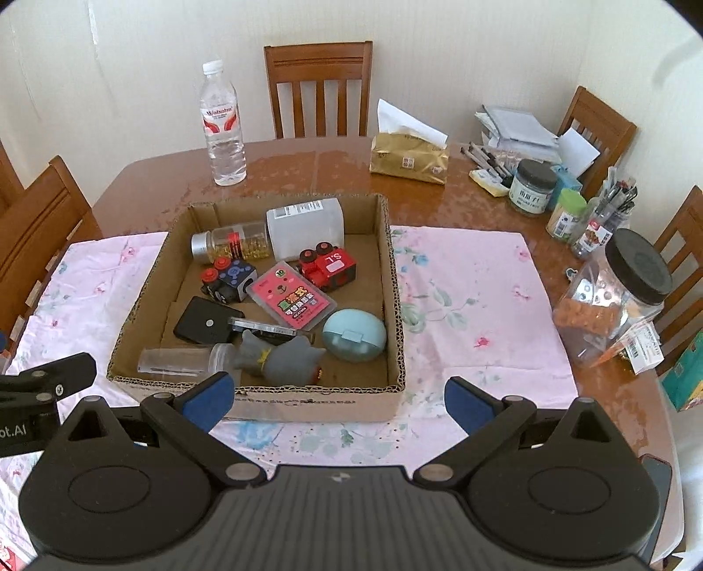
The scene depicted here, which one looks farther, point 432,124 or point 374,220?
point 432,124

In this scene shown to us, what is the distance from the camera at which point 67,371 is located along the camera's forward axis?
11.4 centimetres

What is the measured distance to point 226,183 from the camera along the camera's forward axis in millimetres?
521

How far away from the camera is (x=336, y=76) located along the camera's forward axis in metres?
0.98

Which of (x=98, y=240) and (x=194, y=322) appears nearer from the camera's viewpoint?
(x=194, y=322)

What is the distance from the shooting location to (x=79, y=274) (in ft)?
1.31

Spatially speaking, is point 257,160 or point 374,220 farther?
point 257,160

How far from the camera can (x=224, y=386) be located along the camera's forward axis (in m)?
0.12

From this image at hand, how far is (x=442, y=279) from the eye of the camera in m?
0.39

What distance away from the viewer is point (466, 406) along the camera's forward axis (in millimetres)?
111

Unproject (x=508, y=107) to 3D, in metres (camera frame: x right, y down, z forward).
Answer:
(0.720, -0.828, 1.088)

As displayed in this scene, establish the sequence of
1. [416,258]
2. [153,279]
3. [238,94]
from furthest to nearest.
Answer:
[238,94], [416,258], [153,279]

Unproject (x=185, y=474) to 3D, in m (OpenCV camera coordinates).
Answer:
(-0.030, 0.033, 0.051)

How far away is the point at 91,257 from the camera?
418mm

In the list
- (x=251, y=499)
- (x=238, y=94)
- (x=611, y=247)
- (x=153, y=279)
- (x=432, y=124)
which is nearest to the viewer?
(x=251, y=499)

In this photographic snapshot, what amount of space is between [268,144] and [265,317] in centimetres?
44.7

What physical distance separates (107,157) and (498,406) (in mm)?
1792

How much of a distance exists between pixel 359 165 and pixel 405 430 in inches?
17.93

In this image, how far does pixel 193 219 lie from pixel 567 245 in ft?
1.83

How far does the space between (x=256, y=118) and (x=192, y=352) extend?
121.3 centimetres

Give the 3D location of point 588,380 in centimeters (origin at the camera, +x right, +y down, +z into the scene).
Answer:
(29.2, 9.3, 29.6)

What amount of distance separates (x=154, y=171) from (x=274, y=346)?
0.56 m

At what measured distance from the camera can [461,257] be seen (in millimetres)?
409
